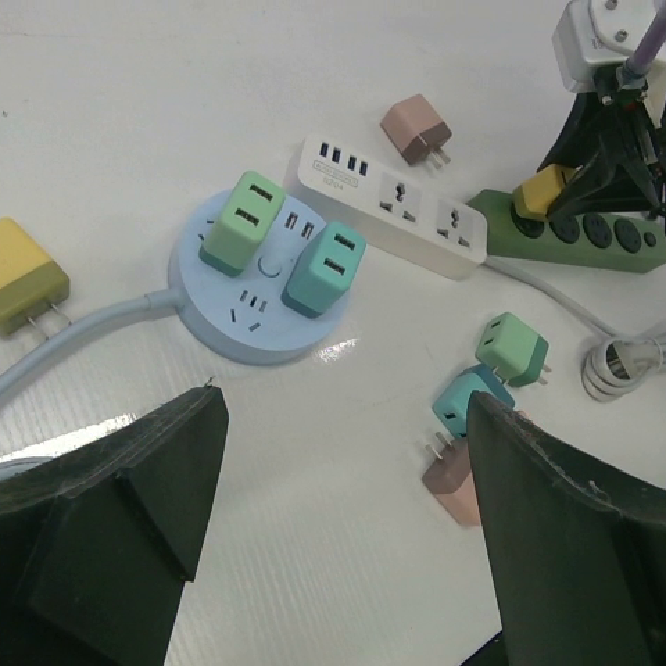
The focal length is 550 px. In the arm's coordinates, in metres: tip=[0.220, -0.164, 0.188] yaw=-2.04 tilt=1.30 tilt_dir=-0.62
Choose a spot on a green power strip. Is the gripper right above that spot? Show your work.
Green power strip: pixel (598, 242)
Spot straight below the gripper: (201, 472)
Offset right in the picture ≈ 0.322 m
Offset up in the picture ≈ 0.224 m
Picture right, in the arm's axes = (cos(yaw), sin(yaw)) = (cos(-2.04), sin(-2.04)) = (-0.452, -0.892)
Picture up, in the arm's axes = (-sin(yaw), cos(yaw)) = (0.892, -0.452)
Move = offset right × picture right + offset up × picture up = 0.322 × (-0.452, -0.892) + 0.224 × (0.892, -0.452) = (0.054, -0.388) m
Goal = tip + move = (0.220, -0.164) + (0.054, -0.388) = (0.274, -0.552) m
Distance to move = √(0.054² + (-0.388)²) = 0.392 m
Lined up (within 0.02 m)? 0.392 ≥ 0.02, so no
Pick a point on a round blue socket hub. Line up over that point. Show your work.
Round blue socket hub: pixel (237, 315)
Spot straight below the gripper: (201, 472)
Offset right in the picture ≈ 0.004 m
Offset up in the picture ≈ 0.084 m
Picture right, in the arm's axes = (cos(yaw), sin(yaw)) = (cos(-2.04), sin(-2.04)) = (-0.452, -0.892)
Picture up, in the arm's axes = (-sin(yaw), cos(yaw)) = (0.892, -0.452)
Move = offset right × picture right + offset up × picture up = 0.004 × (-0.452, -0.892) + 0.084 × (0.892, -0.452) = (0.073, -0.042) m
Goal = tip + move = (0.220, -0.164) + (0.073, -0.042) = (0.293, -0.206) m
Distance to move = √(0.073² + (-0.042)²) = 0.084 m
Lined up before the move (within 0.02 m)? 0.084 ≥ 0.02, so no
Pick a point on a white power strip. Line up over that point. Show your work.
White power strip: pixel (401, 218)
Spot straight below the gripper: (201, 472)
Offset right in the picture ≈ 0.111 m
Offset up in the picture ≈ 0.181 m
Picture right, in the arm's axes = (cos(yaw), sin(yaw)) = (cos(-2.04), sin(-2.04)) = (-0.452, -0.892)
Picture up, in the arm's axes = (-sin(yaw), cos(yaw)) = (0.892, -0.452)
Move = offset right × picture right + offset up × picture up = 0.111 × (-0.452, -0.892) + 0.181 × (0.892, -0.452) = (0.111, -0.181) m
Goal = tip + move = (0.220, -0.164) + (0.111, -0.181) = (0.331, -0.345) m
Distance to move = √(0.111² + (-0.181)²) = 0.212 m
Lined up before the move (within 0.02 m)? 0.212 ≥ 0.02, so no
